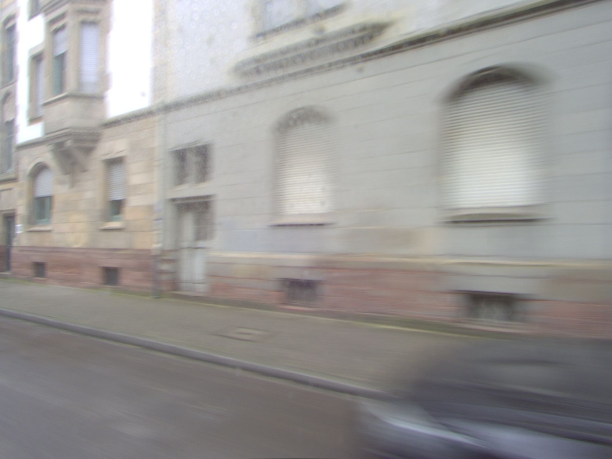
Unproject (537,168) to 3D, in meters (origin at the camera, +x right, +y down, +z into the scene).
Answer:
(3.40, -0.86, 5.68)

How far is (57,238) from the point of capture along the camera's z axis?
469 inches

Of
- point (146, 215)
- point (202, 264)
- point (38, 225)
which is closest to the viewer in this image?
point (202, 264)

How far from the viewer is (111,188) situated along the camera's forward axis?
10.9 metres

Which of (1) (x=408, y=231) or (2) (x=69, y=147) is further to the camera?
(2) (x=69, y=147)

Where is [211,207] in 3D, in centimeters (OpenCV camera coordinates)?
(-230, -50, 906)

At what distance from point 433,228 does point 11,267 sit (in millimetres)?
15617

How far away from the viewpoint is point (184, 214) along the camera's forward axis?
9554 millimetres

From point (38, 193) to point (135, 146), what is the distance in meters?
5.85

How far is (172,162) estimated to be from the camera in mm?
9380

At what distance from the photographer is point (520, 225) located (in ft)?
18.2

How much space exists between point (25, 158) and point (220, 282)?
1022cm

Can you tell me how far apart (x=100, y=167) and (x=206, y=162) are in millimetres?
3936

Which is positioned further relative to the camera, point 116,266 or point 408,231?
point 116,266

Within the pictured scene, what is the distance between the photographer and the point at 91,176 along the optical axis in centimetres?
1110

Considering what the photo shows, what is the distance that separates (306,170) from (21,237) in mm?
11726

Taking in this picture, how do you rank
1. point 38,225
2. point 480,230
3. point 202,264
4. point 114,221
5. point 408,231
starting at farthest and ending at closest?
point 38,225, point 114,221, point 202,264, point 408,231, point 480,230

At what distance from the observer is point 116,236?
10405 millimetres

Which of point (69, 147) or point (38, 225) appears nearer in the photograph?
point (69, 147)

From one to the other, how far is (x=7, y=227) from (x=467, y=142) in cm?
1653

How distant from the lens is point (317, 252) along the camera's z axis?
7184 mm

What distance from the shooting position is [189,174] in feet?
30.8

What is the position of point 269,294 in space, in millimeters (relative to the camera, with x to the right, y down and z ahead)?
(-756, 1285, 7650)
